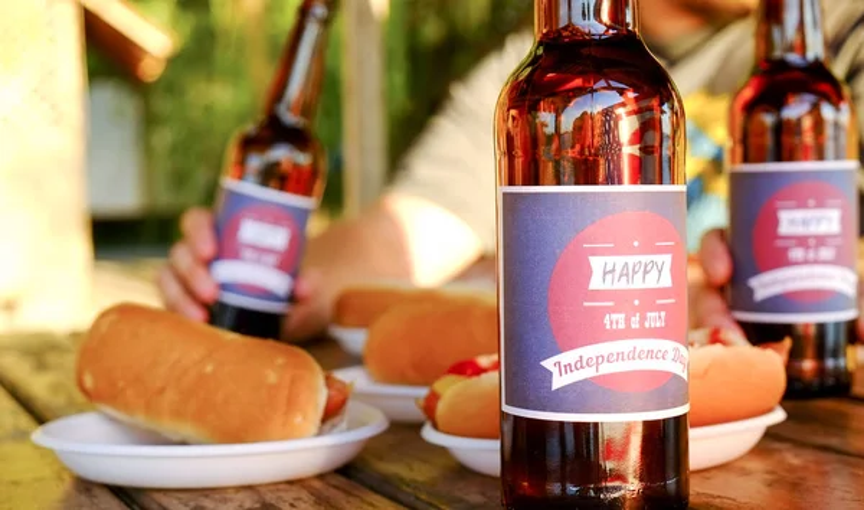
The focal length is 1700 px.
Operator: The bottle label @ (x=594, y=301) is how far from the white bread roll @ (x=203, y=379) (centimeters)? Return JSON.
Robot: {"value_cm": 20.9}
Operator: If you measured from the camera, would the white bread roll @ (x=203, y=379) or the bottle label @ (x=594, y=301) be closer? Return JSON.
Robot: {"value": "bottle label"}
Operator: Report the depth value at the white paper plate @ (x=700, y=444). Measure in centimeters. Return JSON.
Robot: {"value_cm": 70.8}
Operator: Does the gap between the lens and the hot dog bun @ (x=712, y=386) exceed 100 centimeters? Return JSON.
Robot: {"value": false}
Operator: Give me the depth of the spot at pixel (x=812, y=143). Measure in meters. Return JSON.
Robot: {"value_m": 0.845}
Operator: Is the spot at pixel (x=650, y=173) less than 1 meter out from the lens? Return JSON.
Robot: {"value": true}
